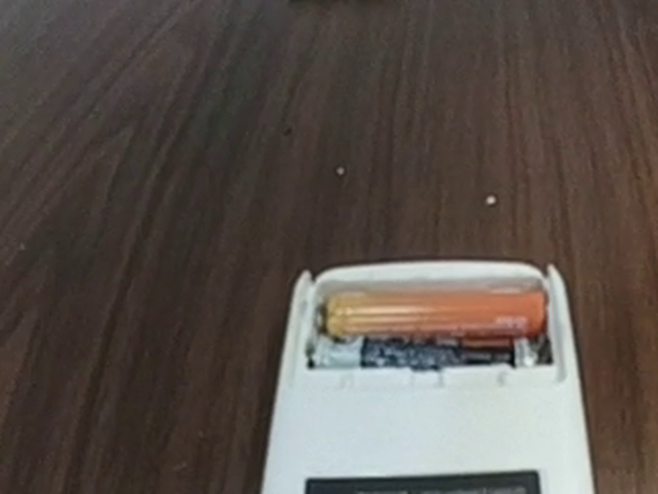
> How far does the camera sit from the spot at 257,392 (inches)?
5.5
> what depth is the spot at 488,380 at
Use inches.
4.5
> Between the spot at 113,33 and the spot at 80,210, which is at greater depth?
spot at 113,33
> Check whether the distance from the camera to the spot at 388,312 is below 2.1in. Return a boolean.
false
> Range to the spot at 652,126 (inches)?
7.4
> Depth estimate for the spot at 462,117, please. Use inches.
7.9
